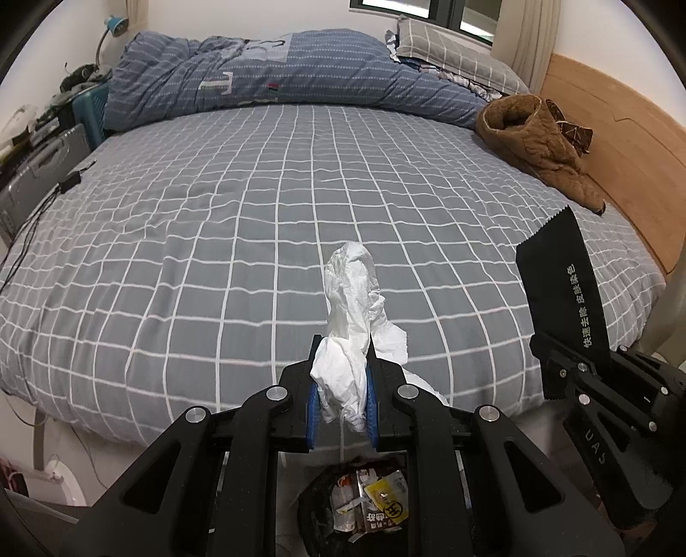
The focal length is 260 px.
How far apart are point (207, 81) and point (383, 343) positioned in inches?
39.25

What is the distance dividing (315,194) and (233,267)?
0.544 feet

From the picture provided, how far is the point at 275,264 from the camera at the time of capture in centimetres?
26.8

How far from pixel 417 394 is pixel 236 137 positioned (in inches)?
25.31

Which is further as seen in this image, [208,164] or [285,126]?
[285,126]

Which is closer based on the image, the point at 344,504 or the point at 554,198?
the point at 344,504

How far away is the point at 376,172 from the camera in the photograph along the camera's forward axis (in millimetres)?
428

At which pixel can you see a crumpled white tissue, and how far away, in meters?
(352,324), 0.100 meters

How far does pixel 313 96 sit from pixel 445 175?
0.579 meters

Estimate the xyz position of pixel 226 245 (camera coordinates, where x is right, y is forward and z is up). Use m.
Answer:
(-0.128, 0.275, 0.041)

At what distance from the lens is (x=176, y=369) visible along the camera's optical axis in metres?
0.180

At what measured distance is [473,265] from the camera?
292 millimetres

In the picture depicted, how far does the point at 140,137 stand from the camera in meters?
0.568

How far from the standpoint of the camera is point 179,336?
19.7 centimetres

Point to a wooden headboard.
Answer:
(621, 145)

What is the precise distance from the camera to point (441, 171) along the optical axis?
0.473 m

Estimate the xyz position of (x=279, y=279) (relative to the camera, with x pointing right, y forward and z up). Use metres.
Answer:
(-0.060, 0.255, 0.002)

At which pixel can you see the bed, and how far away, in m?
(257,193), 0.350 m

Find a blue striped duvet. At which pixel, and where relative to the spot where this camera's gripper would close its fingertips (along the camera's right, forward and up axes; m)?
[279,73], offset (-0.197, 0.510, 0.709)

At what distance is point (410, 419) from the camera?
6.7cm

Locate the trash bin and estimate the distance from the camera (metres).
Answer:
(343, 506), 0.413 metres

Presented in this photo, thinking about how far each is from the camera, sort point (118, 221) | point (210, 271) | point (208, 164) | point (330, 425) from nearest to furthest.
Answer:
point (330, 425), point (210, 271), point (118, 221), point (208, 164)

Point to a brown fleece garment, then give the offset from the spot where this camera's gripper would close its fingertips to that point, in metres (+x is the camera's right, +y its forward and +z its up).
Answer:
[540, 145], offset (0.558, 0.375, 0.416)
